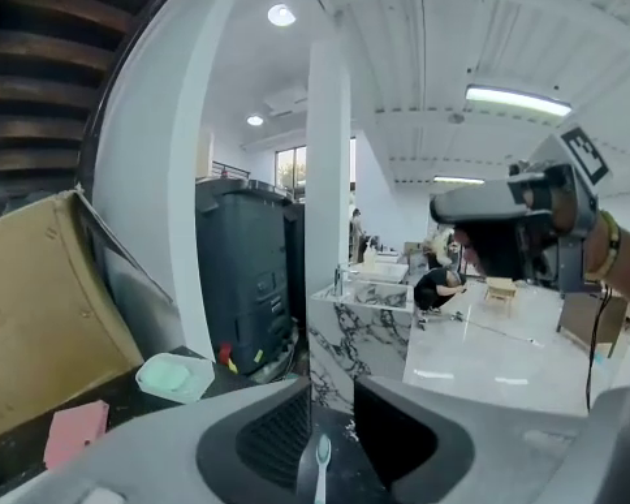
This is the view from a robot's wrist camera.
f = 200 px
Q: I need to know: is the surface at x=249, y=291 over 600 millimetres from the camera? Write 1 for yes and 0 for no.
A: 1
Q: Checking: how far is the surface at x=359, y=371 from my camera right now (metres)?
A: 0.782 metres
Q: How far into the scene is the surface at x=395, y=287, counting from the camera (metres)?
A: 1.095 metres
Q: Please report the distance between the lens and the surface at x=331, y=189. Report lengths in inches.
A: 47.3 inches
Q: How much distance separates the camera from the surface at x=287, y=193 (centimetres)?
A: 106.9 centimetres
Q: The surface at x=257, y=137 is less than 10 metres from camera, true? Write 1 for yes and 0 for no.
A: 1
